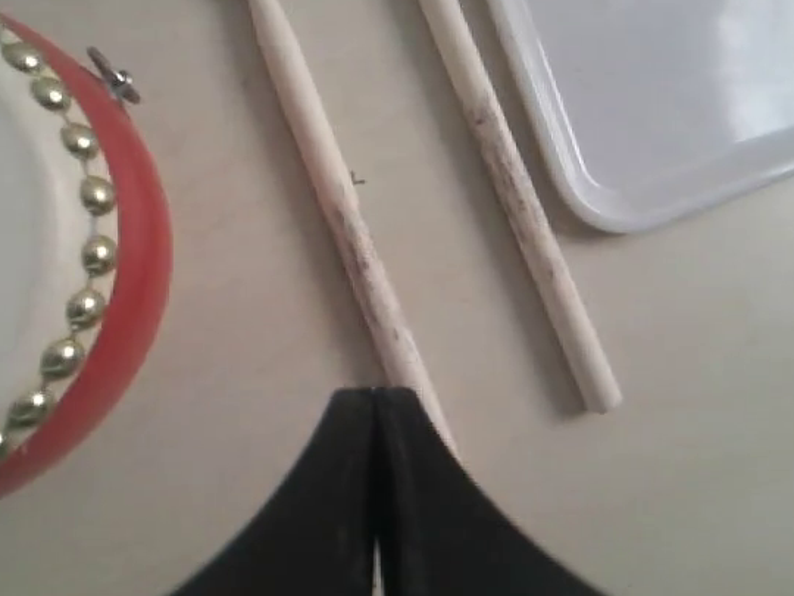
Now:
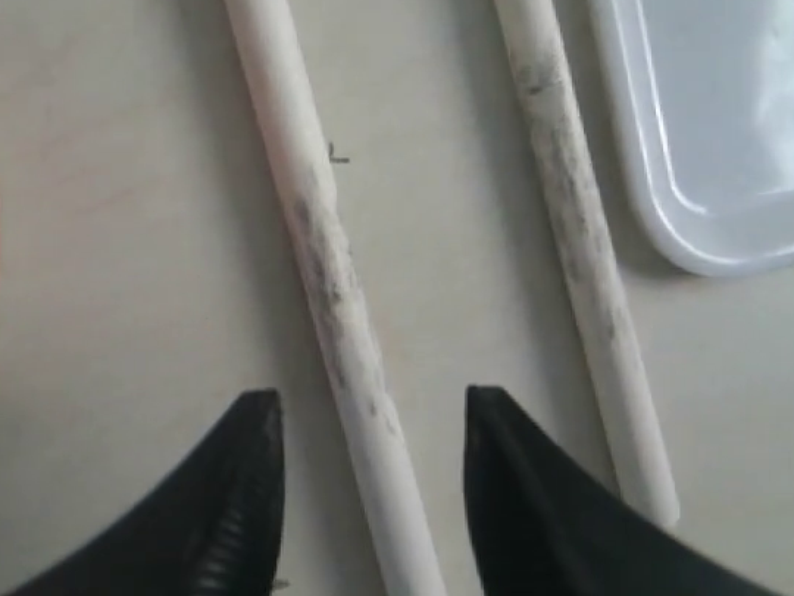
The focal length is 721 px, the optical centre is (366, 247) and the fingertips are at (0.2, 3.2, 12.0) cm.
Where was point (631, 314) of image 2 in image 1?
[565, 261]
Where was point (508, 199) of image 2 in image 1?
[471, 195]
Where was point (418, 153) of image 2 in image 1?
[409, 171]
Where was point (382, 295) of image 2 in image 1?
[399, 266]
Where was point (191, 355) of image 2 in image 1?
[279, 313]
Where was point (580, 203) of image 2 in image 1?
[518, 191]
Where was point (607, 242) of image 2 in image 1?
[542, 215]
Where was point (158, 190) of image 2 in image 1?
[248, 212]
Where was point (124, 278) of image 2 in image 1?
[234, 268]
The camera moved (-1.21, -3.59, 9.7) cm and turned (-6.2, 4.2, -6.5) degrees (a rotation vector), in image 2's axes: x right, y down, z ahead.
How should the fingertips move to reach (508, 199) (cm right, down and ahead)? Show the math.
In image 1: (471, 195)
Lens distortion: small
Without the rotation = (471, 195) rotated by (6.2, -4.2, 6.5) degrees = (428, 126)
Disparity in x = 428 - 508 = -80 px
Pixels from centre = 428 - 366 = 62 px
Depth = (focal length * move right - pixels from centre * move ahead) / disparity = (721 * (-1.21) - 62 * 9.7) / (-80) = (-872.41 - 601.4) / (-80) = -1473.81 / (-80) = 18.4 cm
Right of the camera = (x - centre x) * depth / focal length = (508 - 366) * 18.4 / 721 = 3.6 cm
Down from the camera = (y - centre y) * depth / focal length = (199 - 247) * 18.4 / 721 = -1.2 cm
Offset = (right, down, depth) - fingertips = (3.6, -1.2, 18.4) - (0.2, 3.2, 12.0) = (3.4, -4.4, 6.4) cm
If I closed now, would that point be between the fingertips? no
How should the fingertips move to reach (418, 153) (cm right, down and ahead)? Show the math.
In image 1: (409, 171)
Lens distortion: small
Without the rotation = (409, 171) rotated by (6.2, -4.2, 6.5) degrees = (369, 94)
Disparity in y = 94 - 153 = -59 px
Pixels from centre = 94 - 247 = -153 px
Depth = (focal length * move down - pixels from centre * move ahead) / disparity = (721 * (-3.59) - (-153) * 9.7) / (-59) = (-2588.39 - (-1484.1)) / (-59) = -1104.29 / (-59) = 18.7 cm
Right of the camera = (x - centre x) * depth / focal length = (418 - 366) * 18.7 / 721 = 1.3 cm
Down from the camera = (y - centre y) * depth / focal length = (153 - 247) * 18.7 / 721 = -2.4 cm
Offset = (right, down, depth) - fingertips = (1.3, -2.4, 18.7) - (0.2, 3.2, 12.0) = (1.1, -5.6, 6.7) cm
If I closed now, would that point be between the fingertips? no
